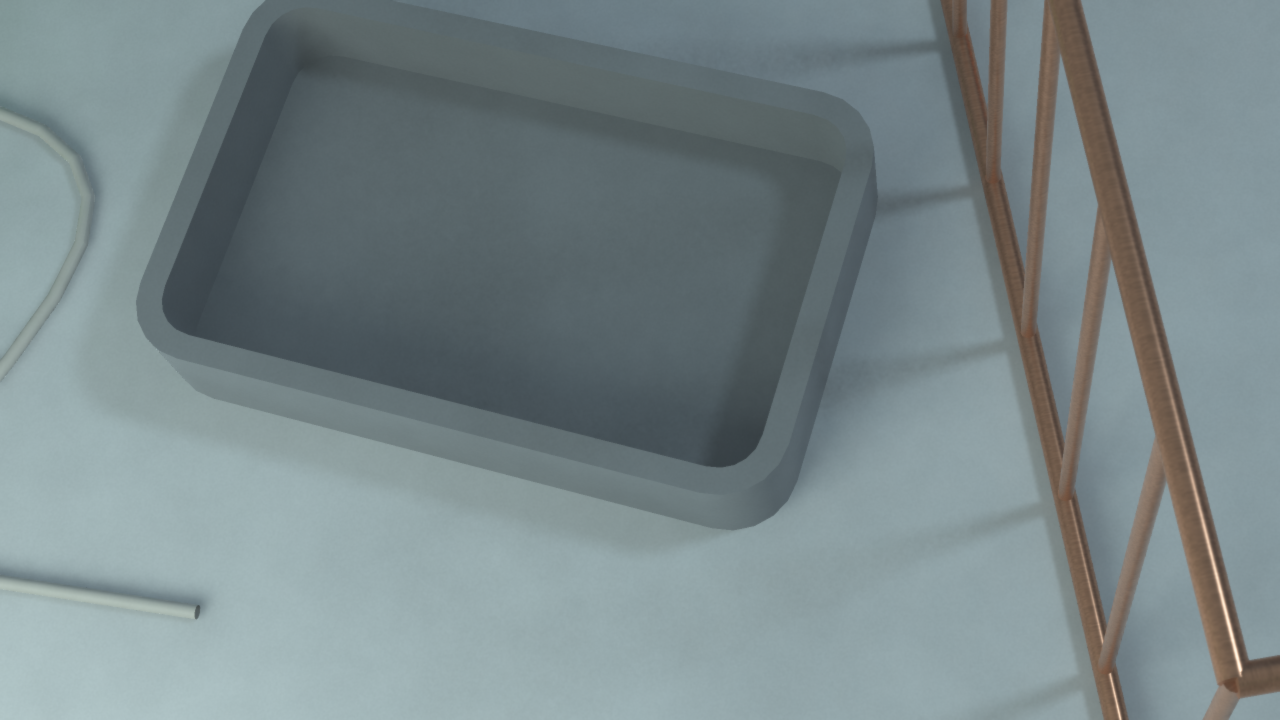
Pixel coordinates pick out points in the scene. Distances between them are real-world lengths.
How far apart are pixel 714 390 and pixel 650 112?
0.082 metres

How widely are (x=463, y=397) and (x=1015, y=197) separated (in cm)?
15.9

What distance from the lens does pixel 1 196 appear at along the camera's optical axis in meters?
0.650

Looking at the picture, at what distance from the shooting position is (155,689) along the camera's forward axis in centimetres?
59.0

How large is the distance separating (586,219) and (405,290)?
0.054 metres

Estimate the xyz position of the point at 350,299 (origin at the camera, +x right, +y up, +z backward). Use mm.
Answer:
(-80, 17, -620)

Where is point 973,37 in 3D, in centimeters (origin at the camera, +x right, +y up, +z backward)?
(9.4, 9.0, -62.7)

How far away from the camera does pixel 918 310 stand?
1.969 feet

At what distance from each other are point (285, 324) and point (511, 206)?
71mm

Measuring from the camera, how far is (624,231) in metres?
0.617

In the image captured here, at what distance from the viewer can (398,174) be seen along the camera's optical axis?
63.2cm

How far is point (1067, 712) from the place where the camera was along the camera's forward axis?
557 mm

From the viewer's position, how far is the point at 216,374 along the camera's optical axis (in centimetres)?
59.3

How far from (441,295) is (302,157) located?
0.202 ft

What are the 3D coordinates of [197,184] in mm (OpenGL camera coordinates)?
(-120, 48, -608)

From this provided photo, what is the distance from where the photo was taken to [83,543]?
60.8 cm

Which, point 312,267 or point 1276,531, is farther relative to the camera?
point 312,267

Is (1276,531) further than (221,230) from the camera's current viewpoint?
No

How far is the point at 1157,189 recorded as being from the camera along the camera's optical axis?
603 mm

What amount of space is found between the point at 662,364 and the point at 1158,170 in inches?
5.68
